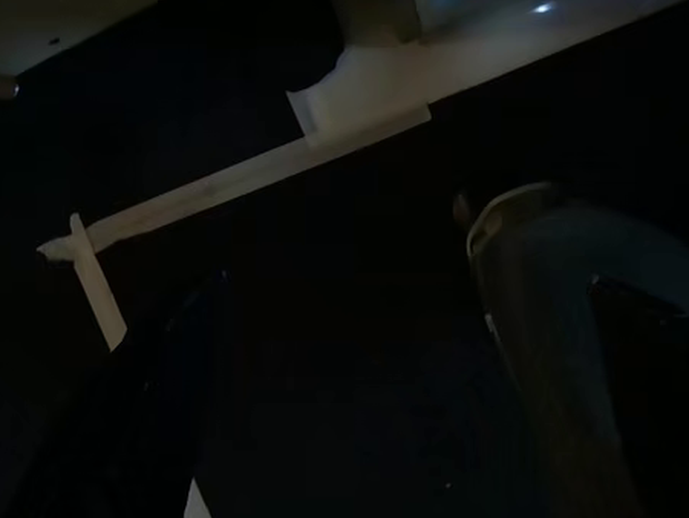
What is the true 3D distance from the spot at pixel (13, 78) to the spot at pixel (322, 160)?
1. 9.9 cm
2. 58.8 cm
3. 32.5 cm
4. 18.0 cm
3
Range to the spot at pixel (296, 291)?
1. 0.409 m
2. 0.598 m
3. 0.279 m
2
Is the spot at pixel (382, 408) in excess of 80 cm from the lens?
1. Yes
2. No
2
